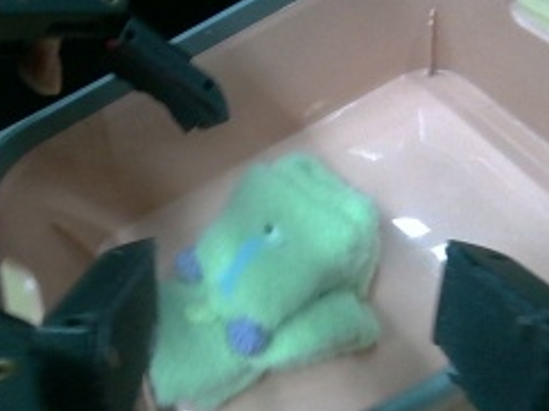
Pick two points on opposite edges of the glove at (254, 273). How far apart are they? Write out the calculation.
Physical size ≈ 7.8 cm
Endpoints: (225, 201), (292, 366)
Size in the image = sqrt((292 - 225)^2 + (366 - 201)^2) = 178 px
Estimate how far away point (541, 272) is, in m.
0.215
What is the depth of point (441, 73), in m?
0.289
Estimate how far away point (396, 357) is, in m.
0.214
